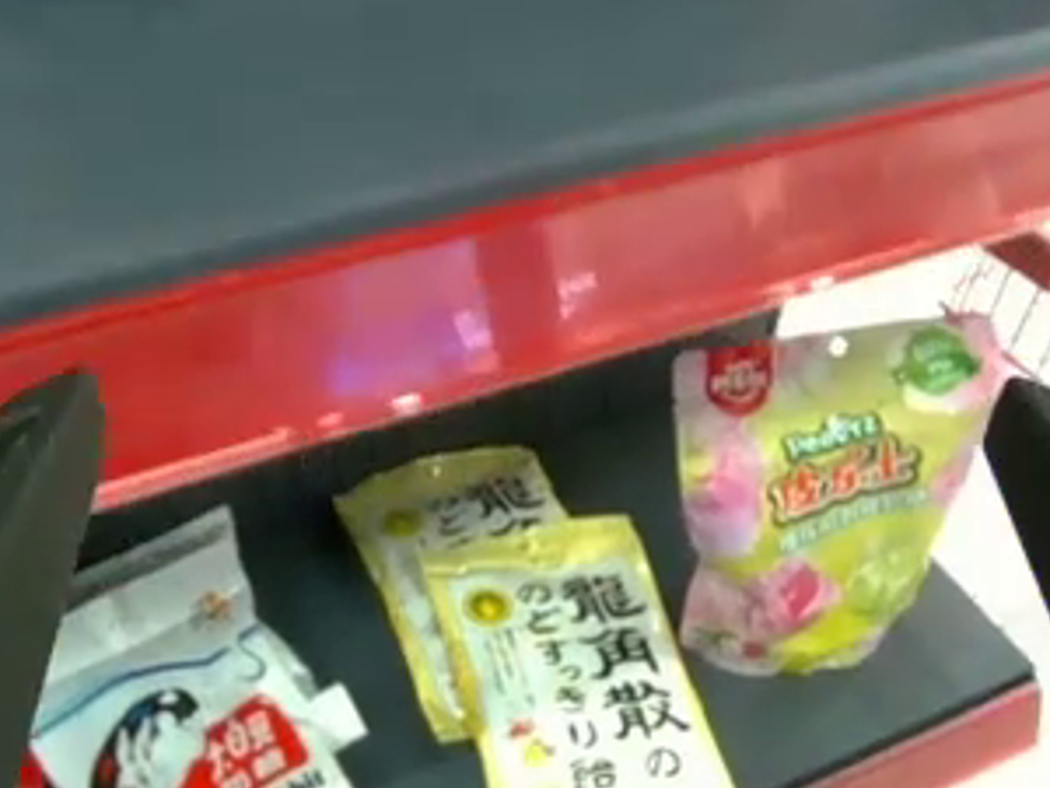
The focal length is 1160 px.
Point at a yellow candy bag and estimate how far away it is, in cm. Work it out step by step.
Pixel: (596, 744)
Edges: (477, 704), (681, 654)
Size in the image = √((681 - 477)² + (704 - 654)²) = 210 px
Actual size ≈ 11.9 cm
Distance from the camera = focal length · actual size / size in the image = 1160 · 11.9 / 210 = 65.7 cm
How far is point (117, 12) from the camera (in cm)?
32.5
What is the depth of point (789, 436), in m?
0.575
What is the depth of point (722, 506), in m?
0.584
